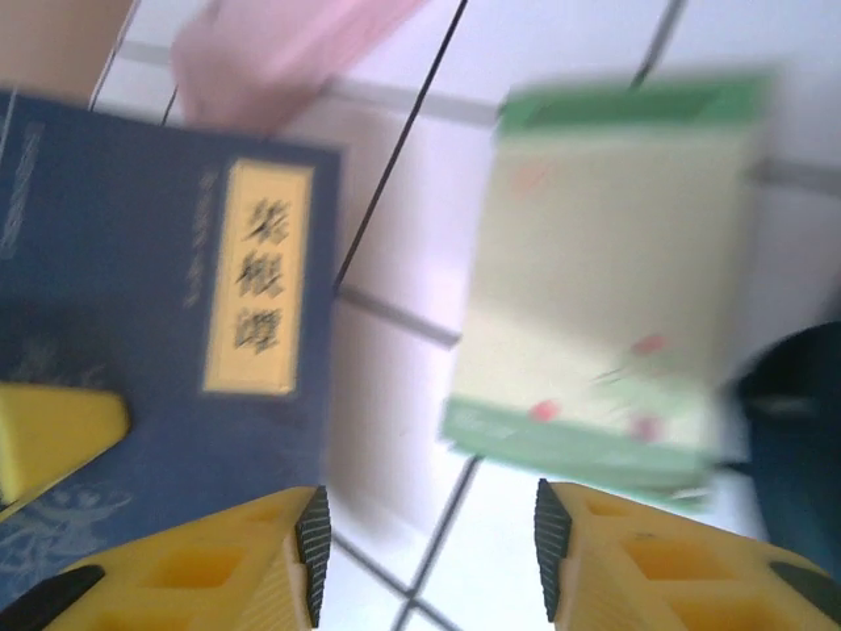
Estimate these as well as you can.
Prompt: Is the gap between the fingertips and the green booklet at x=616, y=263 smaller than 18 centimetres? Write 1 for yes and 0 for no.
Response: 1

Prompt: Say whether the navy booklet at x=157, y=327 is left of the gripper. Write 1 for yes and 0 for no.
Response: 1

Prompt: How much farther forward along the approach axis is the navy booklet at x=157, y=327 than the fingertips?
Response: approx. 96 millimetres

